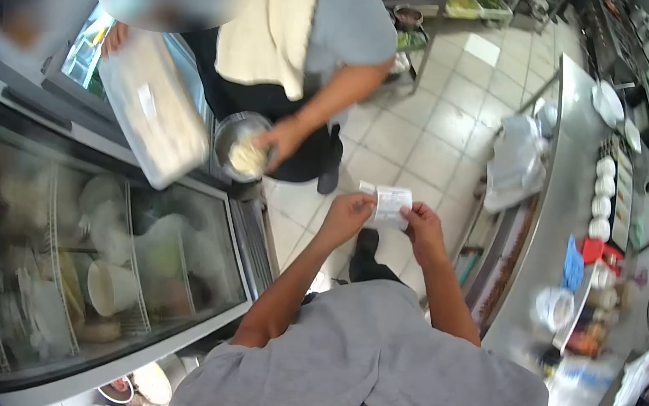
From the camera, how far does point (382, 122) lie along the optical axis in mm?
1542

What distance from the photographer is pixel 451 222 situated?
143.1 cm

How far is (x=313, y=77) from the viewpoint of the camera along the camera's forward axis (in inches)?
20.67

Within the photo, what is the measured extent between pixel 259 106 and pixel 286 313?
42.1 cm

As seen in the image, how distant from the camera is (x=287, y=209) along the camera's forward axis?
1524 mm

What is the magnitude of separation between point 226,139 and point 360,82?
0.313 meters

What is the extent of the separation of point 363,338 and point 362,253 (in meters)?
0.992

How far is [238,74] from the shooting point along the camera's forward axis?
1.380 ft

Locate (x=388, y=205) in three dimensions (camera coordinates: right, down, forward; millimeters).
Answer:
(129, 5, 510)

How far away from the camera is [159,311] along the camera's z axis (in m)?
0.713

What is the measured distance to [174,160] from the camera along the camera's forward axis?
0.425m

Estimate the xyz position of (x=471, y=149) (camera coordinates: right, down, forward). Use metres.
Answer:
(0.946, -0.342, 1.452)

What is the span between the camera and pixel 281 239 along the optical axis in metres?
1.521

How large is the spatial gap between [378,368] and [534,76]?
8.097ft

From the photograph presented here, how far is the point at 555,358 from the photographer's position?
0.429 meters

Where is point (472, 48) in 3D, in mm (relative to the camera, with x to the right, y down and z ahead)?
(1152, -1219, 1521)

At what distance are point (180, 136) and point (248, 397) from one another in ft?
1.367

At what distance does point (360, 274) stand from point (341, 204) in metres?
0.767
